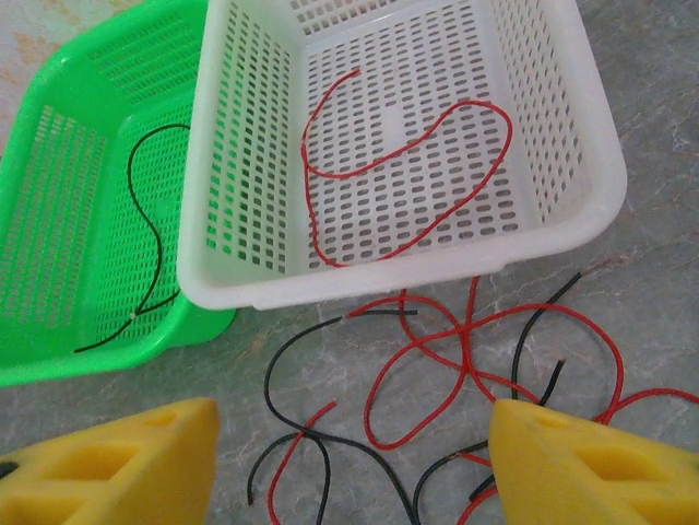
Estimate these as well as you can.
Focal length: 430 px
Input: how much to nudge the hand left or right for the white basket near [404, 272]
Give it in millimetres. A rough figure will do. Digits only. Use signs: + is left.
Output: -26
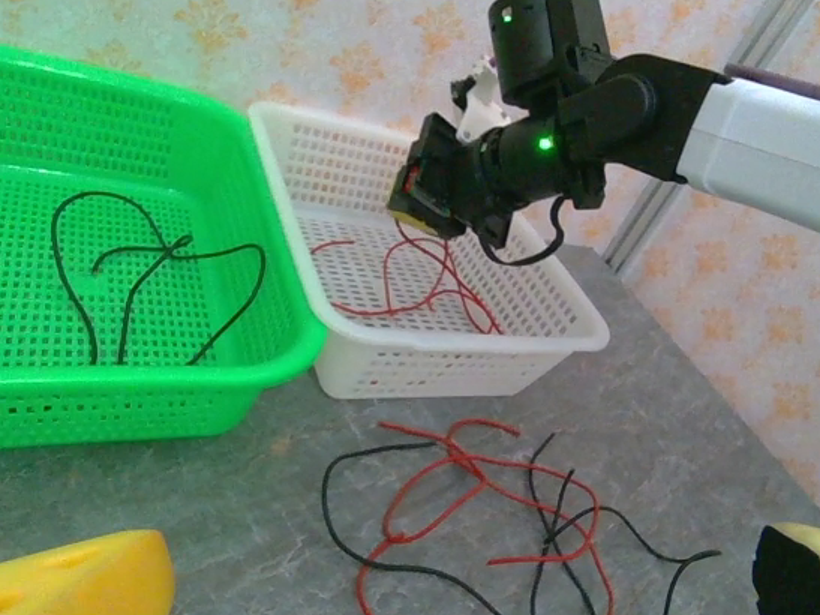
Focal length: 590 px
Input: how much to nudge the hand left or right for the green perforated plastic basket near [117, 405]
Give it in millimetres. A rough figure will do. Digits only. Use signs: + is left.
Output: 187
